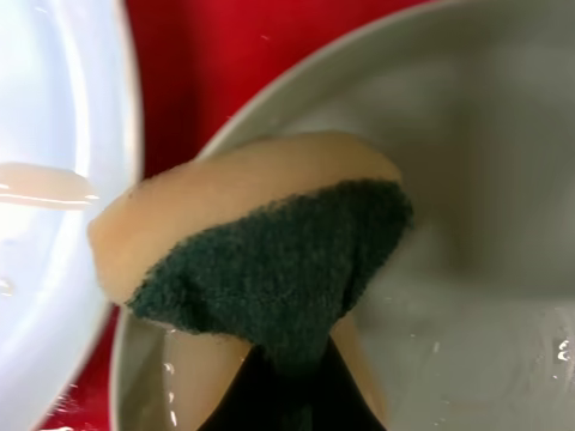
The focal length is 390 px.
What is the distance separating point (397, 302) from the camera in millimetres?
106

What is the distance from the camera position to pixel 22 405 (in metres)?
0.090

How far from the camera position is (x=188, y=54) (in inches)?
3.65

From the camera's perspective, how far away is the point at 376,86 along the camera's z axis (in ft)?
0.311

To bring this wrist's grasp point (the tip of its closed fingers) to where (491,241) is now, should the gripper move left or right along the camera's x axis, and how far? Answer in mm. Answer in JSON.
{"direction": "right", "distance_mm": 56}

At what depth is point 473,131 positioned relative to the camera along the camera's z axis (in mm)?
100

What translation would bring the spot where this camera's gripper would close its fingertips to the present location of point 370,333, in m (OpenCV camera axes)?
(0.021, -0.002, 0.010)

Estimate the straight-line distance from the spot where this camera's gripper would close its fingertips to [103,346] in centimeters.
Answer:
5.1

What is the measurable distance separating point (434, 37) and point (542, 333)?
9.1cm

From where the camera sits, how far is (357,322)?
10.4 cm

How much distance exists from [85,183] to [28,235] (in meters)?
0.018

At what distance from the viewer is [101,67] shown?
0.269 ft

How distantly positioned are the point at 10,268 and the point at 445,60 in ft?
0.376

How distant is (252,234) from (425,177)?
50 mm

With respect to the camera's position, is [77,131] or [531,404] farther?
[531,404]

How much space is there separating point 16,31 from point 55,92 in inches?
0.55

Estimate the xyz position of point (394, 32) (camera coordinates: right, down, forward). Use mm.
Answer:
(25, -43, 91)

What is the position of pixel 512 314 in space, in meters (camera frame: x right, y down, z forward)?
(0.066, 0.029, 0.112)

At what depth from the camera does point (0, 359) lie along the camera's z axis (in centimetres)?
9.1

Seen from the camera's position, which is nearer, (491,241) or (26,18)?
(26,18)

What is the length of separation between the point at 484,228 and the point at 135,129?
9.3cm

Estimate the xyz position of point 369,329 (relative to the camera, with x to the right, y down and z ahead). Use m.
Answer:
(0.022, 0.031, 0.105)

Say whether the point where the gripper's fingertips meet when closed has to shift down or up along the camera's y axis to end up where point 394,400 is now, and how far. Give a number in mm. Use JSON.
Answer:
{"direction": "down", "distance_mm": 20}

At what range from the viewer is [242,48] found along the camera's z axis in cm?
9.5

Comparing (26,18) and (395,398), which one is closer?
(26,18)
